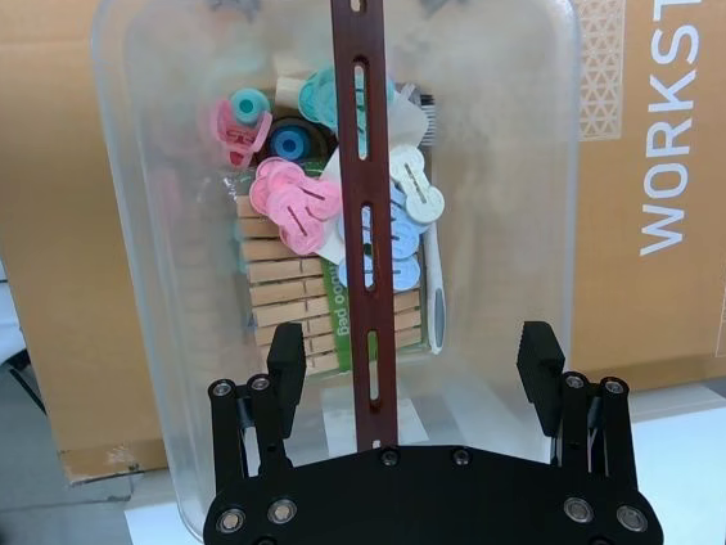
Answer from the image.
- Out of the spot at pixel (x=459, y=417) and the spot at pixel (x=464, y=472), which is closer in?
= spot at pixel (x=464, y=472)
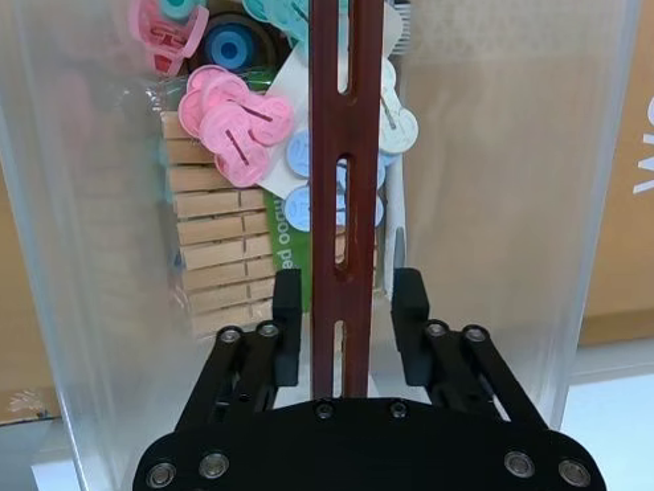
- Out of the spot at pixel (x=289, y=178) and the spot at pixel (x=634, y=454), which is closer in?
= spot at pixel (x=289, y=178)
